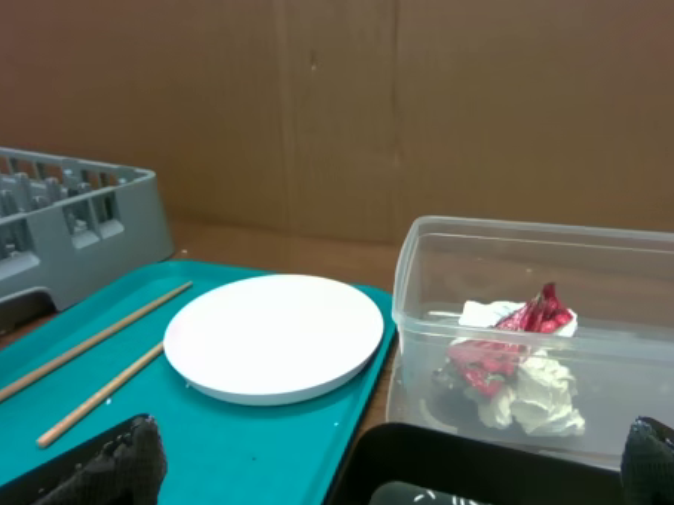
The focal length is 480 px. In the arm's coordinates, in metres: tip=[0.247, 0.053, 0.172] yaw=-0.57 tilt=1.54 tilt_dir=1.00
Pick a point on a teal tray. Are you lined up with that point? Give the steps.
Teal tray: pixel (254, 455)
Where the gripper would land if lowered straight down: below the picture
Error right in the picture ≈ -0.086 m
Error up in the picture ≈ 0.161 m
Picture right, in the arm's axes = (cos(yaw), sin(yaw)) = (cos(-0.57), sin(-0.57)) = (0.842, -0.540)
Picture up, in the arm's axes = (-sin(yaw), cos(yaw)) = (0.540, 0.842)
Move = error right × picture right + error up × picture up = -0.086 × (0.842, -0.540) + 0.161 × (0.540, 0.842) = (0.015, 0.182) m
Target = tip + move = (0.247, 0.053) + (0.015, 0.182) = (0.262, 0.235) m
Length of the move = √(0.015² + 0.182²) = 0.183 m
Lined up (within 0.02 m)? 0.183 ≥ 0.02, so no
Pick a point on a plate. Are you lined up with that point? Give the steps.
Plate: pixel (273, 336)
Where the gripper would land if lowered straight down: below the picture
Error right in the picture ≈ -0.102 m
Error up in the picture ≈ 0.291 m
Picture right, in the arm's axes = (cos(yaw), sin(yaw)) = (cos(-0.57), sin(-0.57)) = (0.842, -0.540)
Picture up, in the arm's axes = (-sin(yaw), cos(yaw)) = (0.540, 0.842)
Move = error right × picture right + error up × picture up = -0.102 × (0.842, -0.540) + 0.291 × (0.540, 0.842) = (0.071, 0.300) m
Target = tip + move = (0.247, 0.053) + (0.071, 0.300) = (0.318, 0.353) m
Length of the move = √(0.071² + 0.300²) = 0.308 m
Lined up (within 0.02 m)? 0.308 ≥ 0.02, so no
